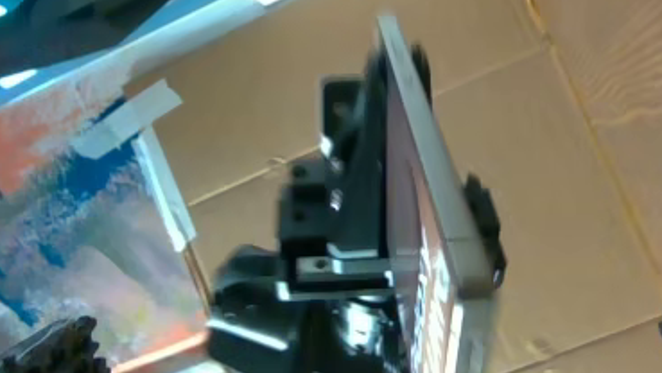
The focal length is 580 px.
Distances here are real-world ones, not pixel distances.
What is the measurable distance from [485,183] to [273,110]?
1.069 ft

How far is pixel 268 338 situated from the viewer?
32.2cm

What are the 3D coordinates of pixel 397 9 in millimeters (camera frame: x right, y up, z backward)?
(97, 256, -823)

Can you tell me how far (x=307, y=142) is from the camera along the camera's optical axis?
85.9 centimetres

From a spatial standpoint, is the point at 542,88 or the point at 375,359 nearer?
the point at 375,359

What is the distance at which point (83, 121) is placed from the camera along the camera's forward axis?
94.2 centimetres

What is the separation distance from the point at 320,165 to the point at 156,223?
27.10 inches

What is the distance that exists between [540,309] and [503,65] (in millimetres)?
338

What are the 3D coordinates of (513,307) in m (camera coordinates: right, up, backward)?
(0.251, -0.165, -0.800)

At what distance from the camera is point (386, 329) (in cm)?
27.4

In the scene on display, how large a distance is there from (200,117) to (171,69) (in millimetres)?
91

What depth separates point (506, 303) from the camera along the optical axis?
801 millimetres

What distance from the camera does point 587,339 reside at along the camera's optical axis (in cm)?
78.1

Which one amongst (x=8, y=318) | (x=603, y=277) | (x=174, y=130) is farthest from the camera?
(x=8, y=318)

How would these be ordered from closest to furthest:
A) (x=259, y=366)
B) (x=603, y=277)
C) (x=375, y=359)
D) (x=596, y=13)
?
(x=375, y=359) → (x=259, y=366) → (x=596, y=13) → (x=603, y=277)

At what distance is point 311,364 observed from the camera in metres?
0.319

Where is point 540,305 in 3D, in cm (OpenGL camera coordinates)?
(28.6, -16.1, -79.2)

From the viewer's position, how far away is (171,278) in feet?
2.992

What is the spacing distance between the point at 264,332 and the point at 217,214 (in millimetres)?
587

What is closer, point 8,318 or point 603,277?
point 603,277

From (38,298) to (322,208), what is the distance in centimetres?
84.6

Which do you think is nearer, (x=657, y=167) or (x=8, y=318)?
(x=657, y=167)

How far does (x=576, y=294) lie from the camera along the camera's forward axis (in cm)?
78.0
